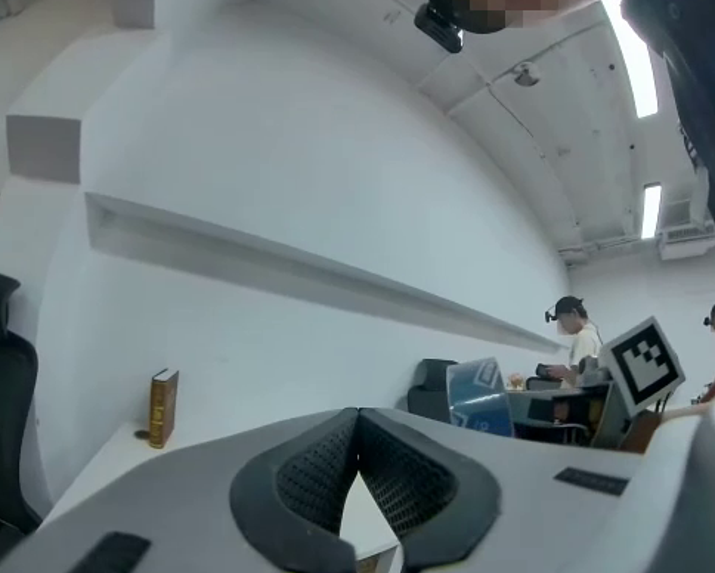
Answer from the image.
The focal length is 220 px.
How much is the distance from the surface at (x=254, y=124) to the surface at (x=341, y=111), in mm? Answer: 468 mm
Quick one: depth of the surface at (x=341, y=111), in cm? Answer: 96.4 cm
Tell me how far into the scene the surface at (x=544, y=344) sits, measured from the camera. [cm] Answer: 258.6 cm
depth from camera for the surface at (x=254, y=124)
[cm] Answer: 72.6 cm
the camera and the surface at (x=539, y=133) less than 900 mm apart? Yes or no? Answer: no
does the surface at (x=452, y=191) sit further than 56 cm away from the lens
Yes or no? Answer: yes
